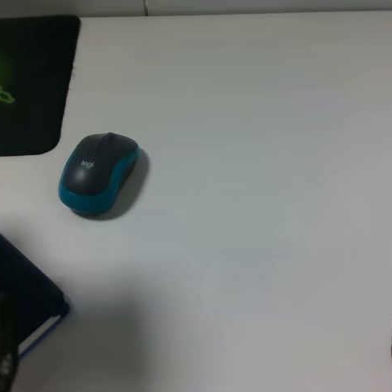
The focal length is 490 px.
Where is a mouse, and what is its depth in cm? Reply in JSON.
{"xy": [99, 173], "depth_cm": 43.0}
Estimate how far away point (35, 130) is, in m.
0.504
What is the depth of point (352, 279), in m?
0.393
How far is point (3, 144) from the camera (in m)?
0.496
